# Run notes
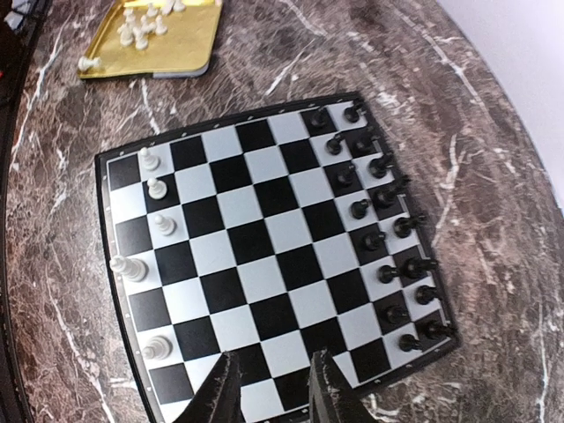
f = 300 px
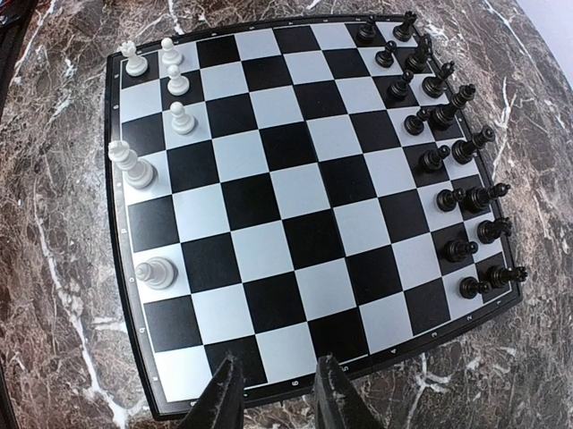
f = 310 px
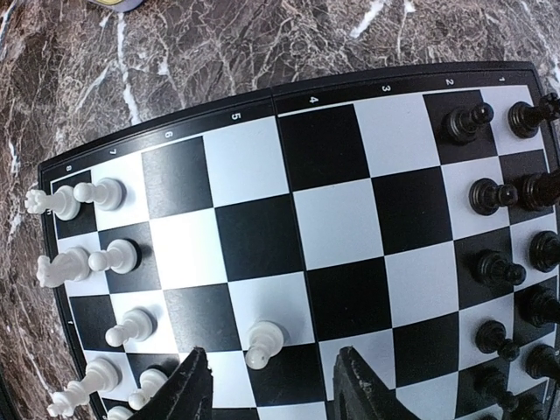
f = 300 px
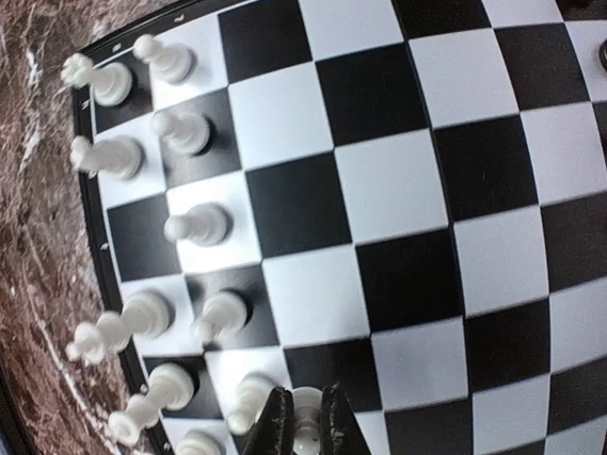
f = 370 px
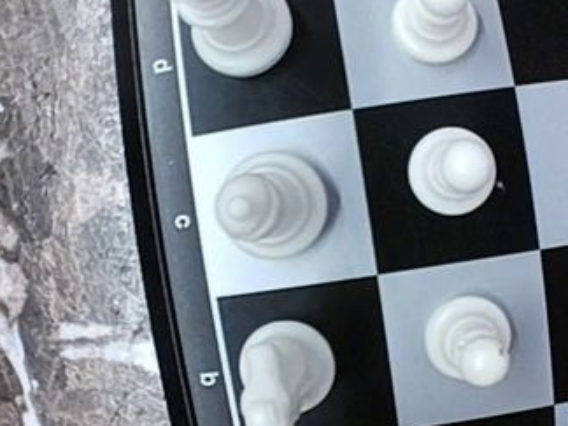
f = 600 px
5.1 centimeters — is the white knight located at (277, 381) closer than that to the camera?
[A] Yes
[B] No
B
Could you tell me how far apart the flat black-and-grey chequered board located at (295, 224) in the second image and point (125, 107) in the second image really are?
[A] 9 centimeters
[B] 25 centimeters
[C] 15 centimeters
C
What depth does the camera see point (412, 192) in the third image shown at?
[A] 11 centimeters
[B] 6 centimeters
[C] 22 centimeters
A
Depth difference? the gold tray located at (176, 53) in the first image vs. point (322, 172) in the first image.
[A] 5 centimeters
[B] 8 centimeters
A
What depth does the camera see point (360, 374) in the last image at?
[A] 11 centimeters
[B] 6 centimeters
A
